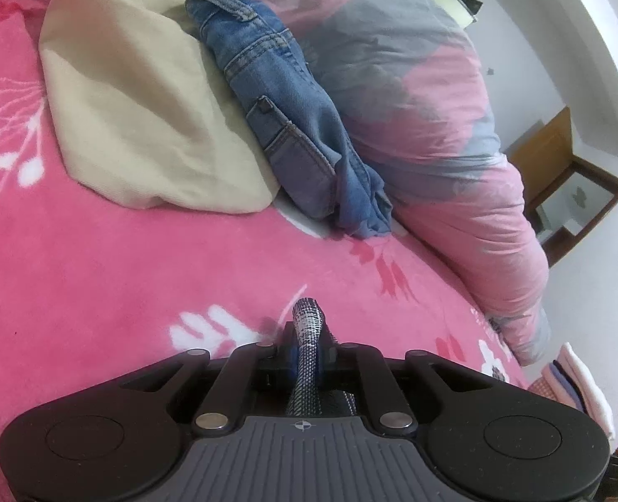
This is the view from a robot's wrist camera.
Judge whether the blue jeans at pixel <286, 121> lies more than 0.095 meters away from the camera.

Yes.

Find the depth of the cream garment at pixel <136, 108>. Round it.

0.14 meters.

how far away is point <405, 197> from the blue jeans at pixel <286, 121>
Round it.

0.36 meters.

Give me the range from the camera to point <390, 102>. Round it.

0.37 meters.

Please report the distance between the lens and point <513, 371>. Round it.

0.72 meters.

camera to point <405, 197> distance pls
Round it.

0.50 meters.

More than 0.033 meters between the camera and point <134, 381>?

Yes.

Is it point <388, 446> or point <539, 379> that's closer to the camera?

Point <388, 446>.

